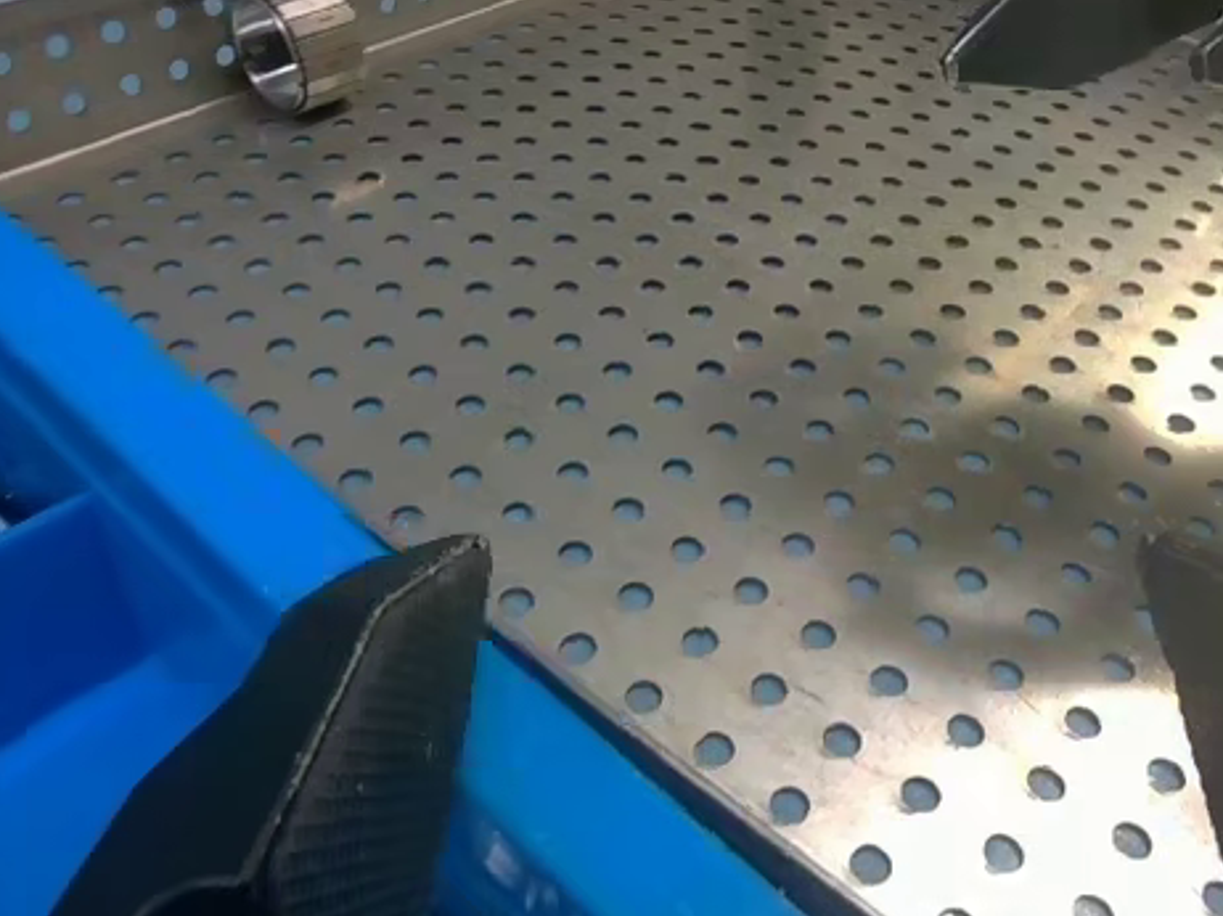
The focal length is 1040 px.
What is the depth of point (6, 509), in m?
0.152
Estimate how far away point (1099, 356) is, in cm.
25.6
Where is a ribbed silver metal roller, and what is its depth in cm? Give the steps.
Location: (295, 22)
Opposite edges: (238, 59), (353, 27)
Apparent span = sqrt((353 - 238)^2 + (59 - 27)^2) = 119 px
Real span ≈ 3.4 cm
Depth = focal length * real span / apparent span = 1040 * 3.4 / 119 = 29.7 cm
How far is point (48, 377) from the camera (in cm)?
13.9
